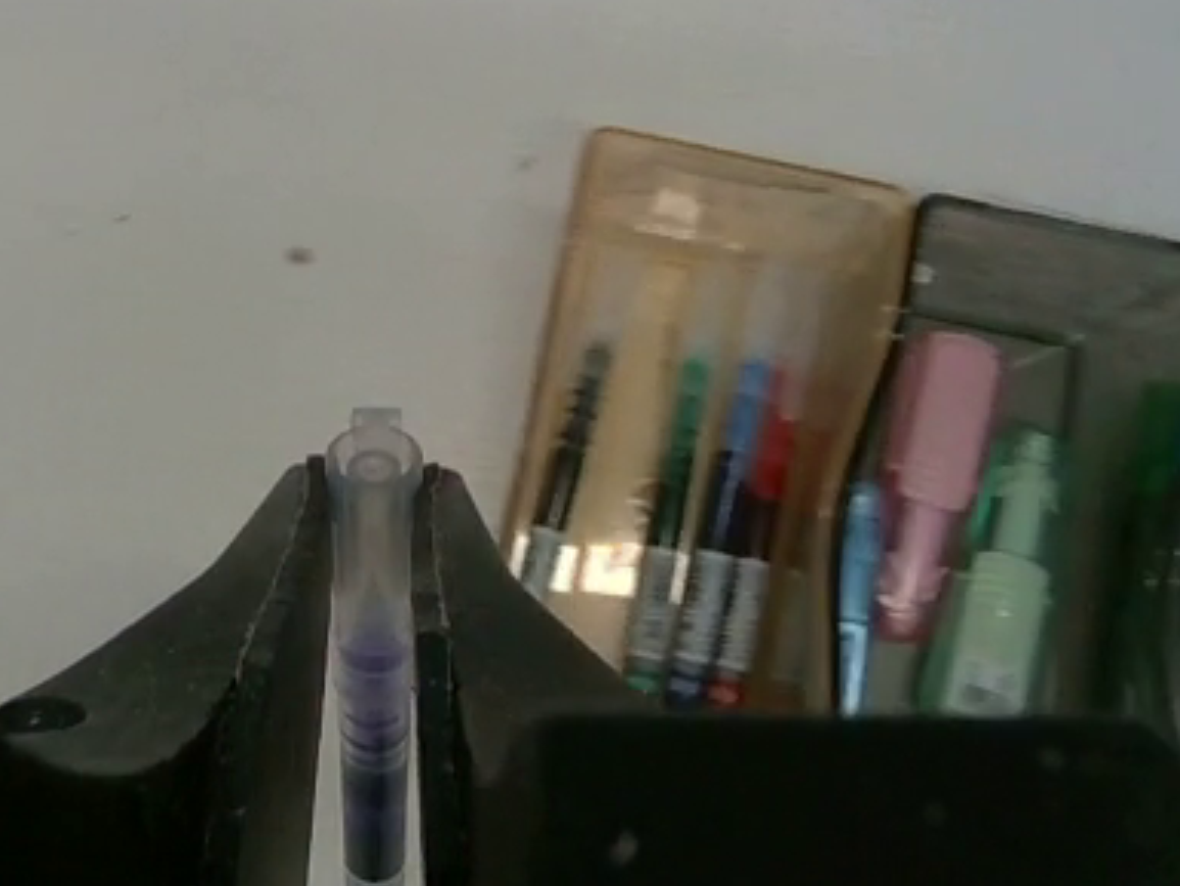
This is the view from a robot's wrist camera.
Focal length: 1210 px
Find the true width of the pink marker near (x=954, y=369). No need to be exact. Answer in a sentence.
Edge to edge, the pink marker near (x=954, y=369) spans 2 cm.

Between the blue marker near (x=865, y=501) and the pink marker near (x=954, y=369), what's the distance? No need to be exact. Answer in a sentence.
The pink marker near (x=954, y=369) lies at a distance from the blue marker near (x=865, y=501) of about 5 cm.

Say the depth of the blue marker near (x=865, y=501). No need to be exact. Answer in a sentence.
The scene depth at the blue marker near (x=865, y=501) is 32 cm.

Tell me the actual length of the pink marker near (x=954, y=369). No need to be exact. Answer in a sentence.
The estimate for the length of the pink marker near (x=954, y=369) is 9 cm.

